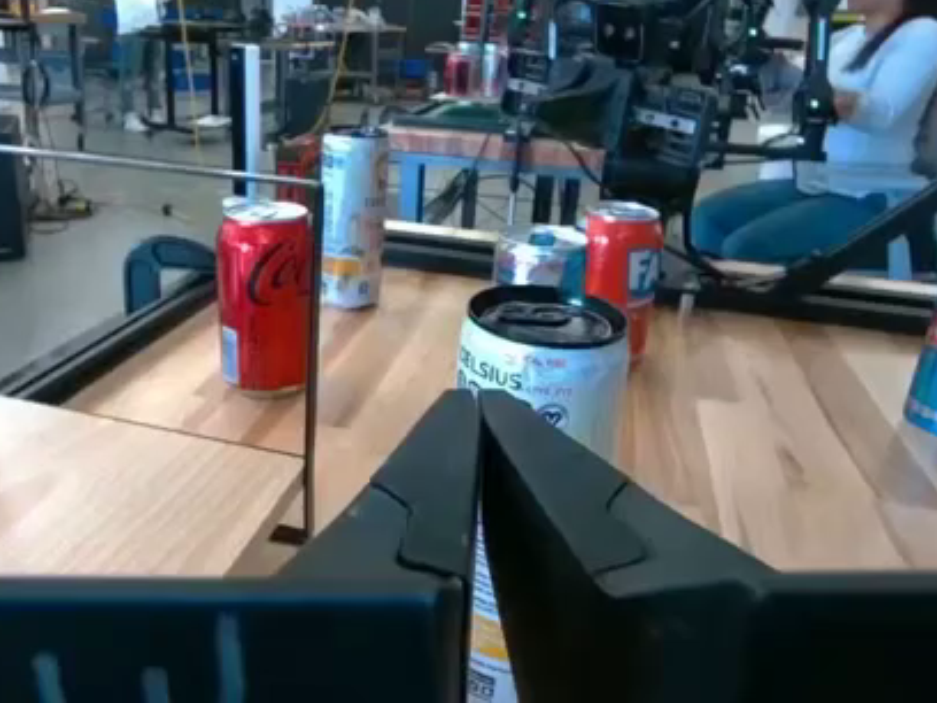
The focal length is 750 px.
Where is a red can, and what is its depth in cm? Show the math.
Pixel: (265, 258)
Opposite edges: (264, 201), (264, 394)
Span in the image = 394 − 201 = 193 px
Physical span ≈ 12.8 cm
Depth = focal length × physical span / span in the image = 750 × 12.8 / 193 = 49.7 cm
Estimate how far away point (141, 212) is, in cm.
415.9
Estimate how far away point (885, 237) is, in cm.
66.1
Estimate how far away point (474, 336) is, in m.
0.240
